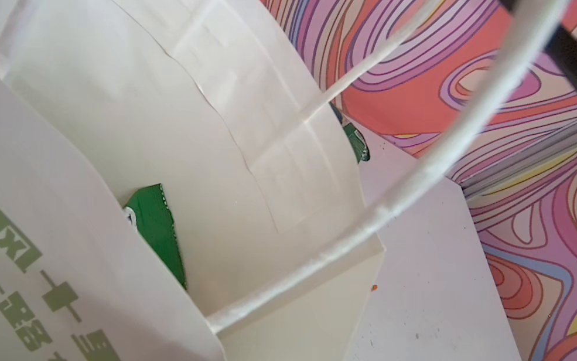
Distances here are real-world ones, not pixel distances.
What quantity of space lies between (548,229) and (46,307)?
1.021 metres

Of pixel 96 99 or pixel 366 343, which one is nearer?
pixel 96 99

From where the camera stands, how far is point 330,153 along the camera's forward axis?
20.8 centimetres

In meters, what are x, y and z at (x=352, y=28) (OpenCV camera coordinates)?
(0.103, -0.244, 0.709)

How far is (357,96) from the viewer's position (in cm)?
82.4

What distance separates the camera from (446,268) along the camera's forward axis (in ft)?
2.524

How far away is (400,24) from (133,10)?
0.619 meters

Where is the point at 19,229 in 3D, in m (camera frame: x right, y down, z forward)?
(-0.061, 0.011, 0.080)

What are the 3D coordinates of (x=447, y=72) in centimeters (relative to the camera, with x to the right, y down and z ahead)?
(29.0, -19.0, 81.1)

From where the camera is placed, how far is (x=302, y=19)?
2.234 ft

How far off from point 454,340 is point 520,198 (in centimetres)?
44.6

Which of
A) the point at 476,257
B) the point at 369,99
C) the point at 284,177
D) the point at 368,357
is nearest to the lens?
the point at 284,177

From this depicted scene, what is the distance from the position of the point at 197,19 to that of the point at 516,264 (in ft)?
3.104

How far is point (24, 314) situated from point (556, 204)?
3.413 feet

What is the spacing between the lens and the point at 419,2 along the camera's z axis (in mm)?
692

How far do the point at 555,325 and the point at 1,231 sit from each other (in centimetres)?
98.5

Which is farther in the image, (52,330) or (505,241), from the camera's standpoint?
(505,241)

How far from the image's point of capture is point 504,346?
2.580 feet

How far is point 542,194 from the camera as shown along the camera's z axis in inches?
37.77

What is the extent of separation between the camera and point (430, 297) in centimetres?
68.7

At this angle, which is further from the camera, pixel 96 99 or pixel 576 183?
pixel 576 183

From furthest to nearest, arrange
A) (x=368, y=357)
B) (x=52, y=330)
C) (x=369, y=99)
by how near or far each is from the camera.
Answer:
(x=369, y=99) > (x=368, y=357) > (x=52, y=330)

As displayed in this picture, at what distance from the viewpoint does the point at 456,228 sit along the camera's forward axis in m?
0.891
